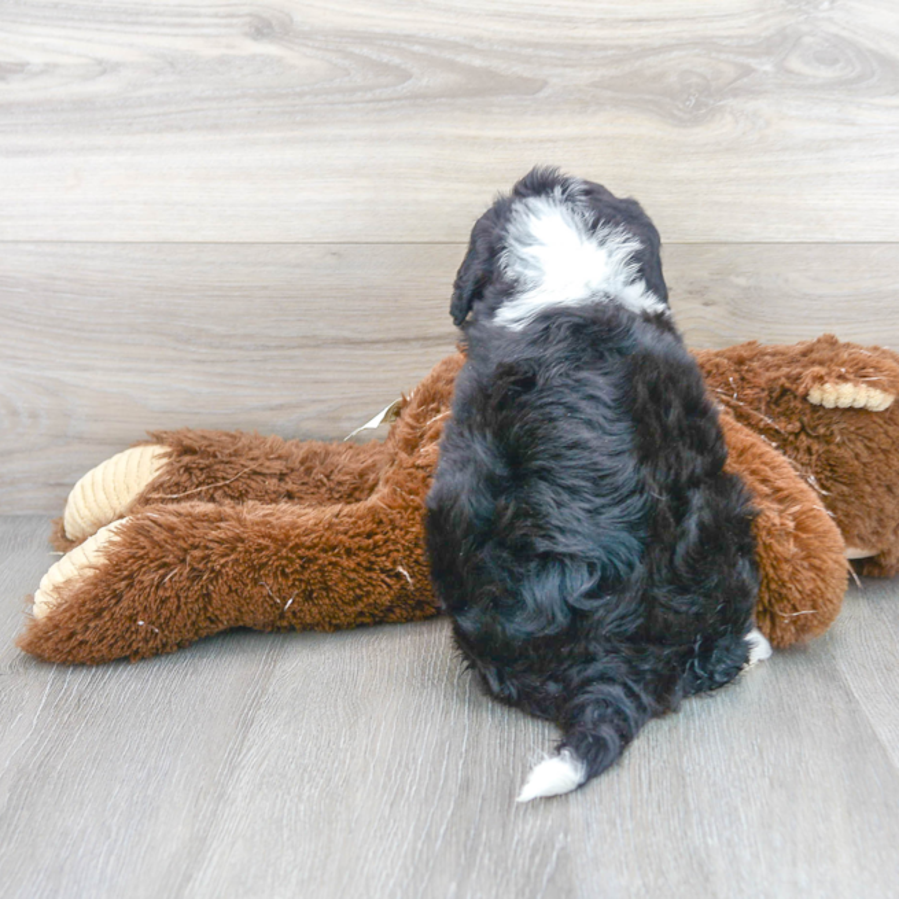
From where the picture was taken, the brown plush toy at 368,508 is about 65.8 cm away.
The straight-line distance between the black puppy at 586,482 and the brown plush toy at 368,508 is 14.3 cm.
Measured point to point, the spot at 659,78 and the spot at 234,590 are 37.9 cm apart.
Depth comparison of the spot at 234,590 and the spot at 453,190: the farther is the spot at 453,190.
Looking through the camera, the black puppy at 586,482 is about 57.4 cm away.
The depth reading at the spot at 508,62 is 73.8 cm.
